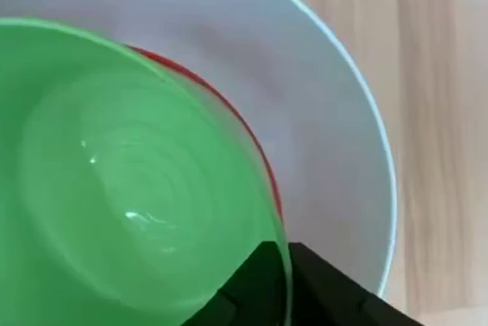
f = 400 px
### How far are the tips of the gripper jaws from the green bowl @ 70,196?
8.6 cm

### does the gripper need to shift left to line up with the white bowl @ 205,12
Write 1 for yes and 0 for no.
1

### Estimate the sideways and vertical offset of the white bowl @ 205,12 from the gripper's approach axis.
left 2.5 cm; up 6.7 cm

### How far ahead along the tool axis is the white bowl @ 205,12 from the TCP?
7.8 cm

